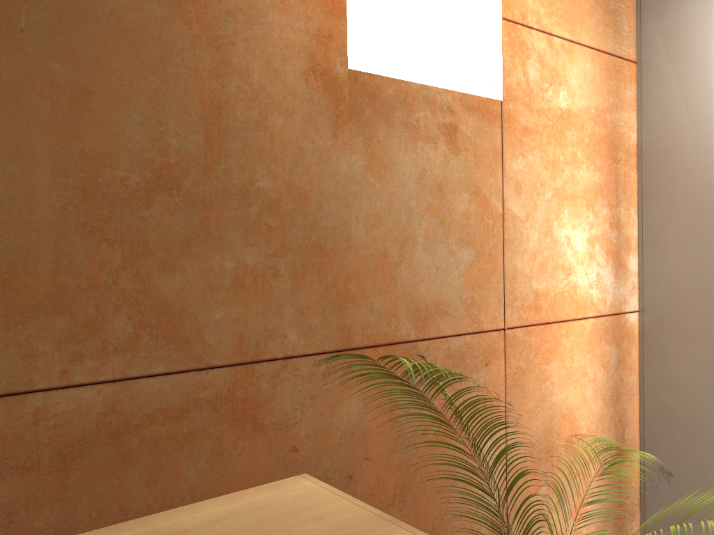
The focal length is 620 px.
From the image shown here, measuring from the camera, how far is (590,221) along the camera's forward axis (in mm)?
2227

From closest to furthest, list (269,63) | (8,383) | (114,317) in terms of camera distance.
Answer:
(8,383) < (114,317) < (269,63)

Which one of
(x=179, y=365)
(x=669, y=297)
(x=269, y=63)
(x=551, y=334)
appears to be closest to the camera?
(x=179, y=365)

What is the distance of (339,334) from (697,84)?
65.3 inches

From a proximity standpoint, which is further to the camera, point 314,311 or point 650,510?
point 650,510

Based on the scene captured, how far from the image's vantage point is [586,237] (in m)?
2.21

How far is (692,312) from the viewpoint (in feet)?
7.43

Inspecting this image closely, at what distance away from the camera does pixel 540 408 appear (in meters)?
2.05

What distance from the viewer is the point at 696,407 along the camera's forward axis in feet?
7.42

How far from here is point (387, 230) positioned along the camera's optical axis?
1.65 metres

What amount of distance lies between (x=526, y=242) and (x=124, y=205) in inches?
50.1

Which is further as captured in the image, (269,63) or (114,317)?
(269,63)

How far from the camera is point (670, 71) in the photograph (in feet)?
7.56

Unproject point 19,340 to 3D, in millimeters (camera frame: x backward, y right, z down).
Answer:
(-1123, -612, 134)

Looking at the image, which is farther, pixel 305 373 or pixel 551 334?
pixel 551 334

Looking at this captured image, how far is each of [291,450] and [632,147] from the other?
178 centimetres

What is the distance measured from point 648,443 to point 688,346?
425mm

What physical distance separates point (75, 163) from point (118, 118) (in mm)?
125

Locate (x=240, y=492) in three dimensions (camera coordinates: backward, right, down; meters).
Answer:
(-1.38, -0.26, 0.50)

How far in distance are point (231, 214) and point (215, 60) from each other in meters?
0.34

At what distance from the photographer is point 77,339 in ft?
3.88

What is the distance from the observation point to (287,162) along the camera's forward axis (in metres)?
1.46

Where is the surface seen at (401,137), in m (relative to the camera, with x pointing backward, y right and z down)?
(-1.68, 0.12, -0.35)
